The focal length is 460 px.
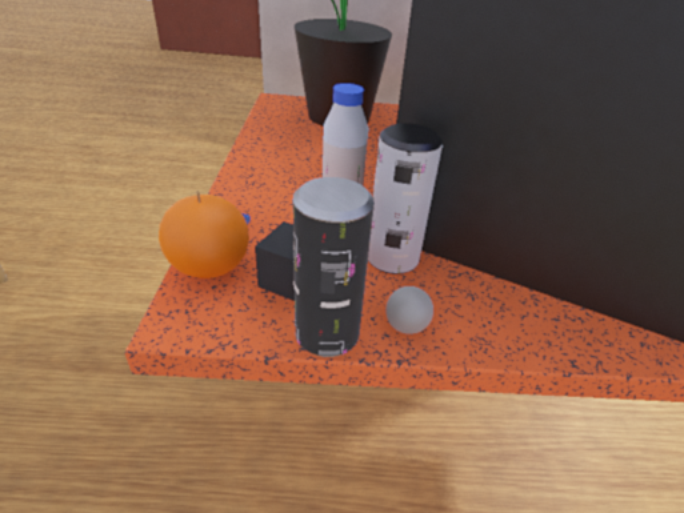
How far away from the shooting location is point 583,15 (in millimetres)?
318

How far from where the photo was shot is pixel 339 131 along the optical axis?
1.587 ft

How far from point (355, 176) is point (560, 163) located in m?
0.22

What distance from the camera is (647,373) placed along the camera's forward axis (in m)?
0.36

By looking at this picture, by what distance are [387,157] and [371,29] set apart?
414mm

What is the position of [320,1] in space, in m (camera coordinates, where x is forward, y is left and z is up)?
(0.840, 0.036, 0.448)

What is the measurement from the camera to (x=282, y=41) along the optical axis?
0.88 metres

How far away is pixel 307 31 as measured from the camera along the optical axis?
2.201 ft

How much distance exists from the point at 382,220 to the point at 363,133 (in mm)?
121

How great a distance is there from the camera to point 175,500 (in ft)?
2.79

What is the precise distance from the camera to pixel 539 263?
42.6 cm

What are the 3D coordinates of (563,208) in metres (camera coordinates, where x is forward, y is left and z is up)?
(0.389, -0.190, 0.041)

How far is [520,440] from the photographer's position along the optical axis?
97.7cm

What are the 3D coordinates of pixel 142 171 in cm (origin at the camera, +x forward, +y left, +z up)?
(185.0, 77.6, 32.9)

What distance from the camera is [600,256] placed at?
0.39 m

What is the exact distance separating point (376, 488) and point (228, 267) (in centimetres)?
66.9
